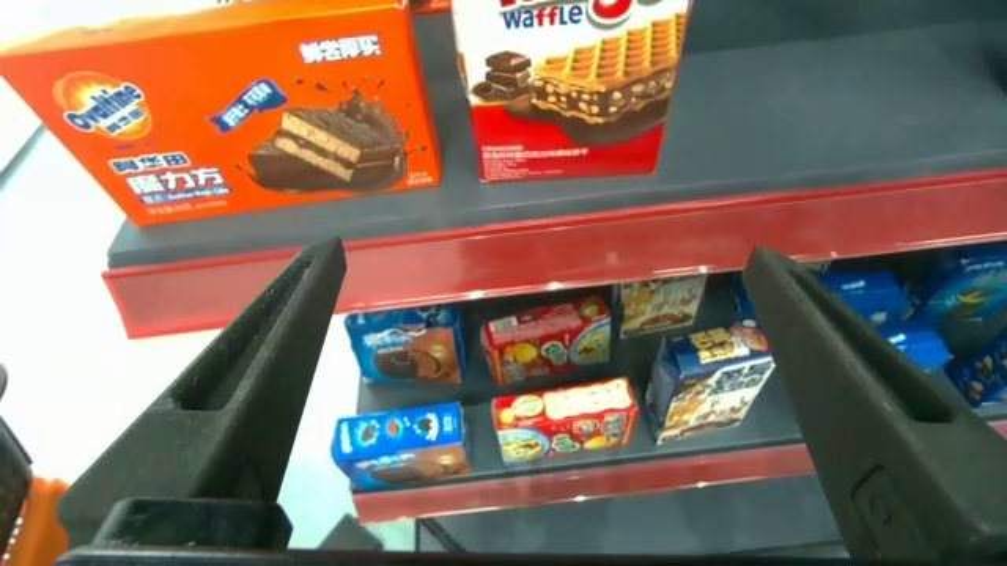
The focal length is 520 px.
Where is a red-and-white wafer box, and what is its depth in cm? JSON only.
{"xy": [567, 79], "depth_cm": 23.1}
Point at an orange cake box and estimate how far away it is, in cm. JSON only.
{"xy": [235, 118], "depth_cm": 23.7}
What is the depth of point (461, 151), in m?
0.295
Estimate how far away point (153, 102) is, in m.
0.229
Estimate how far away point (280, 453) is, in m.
0.093
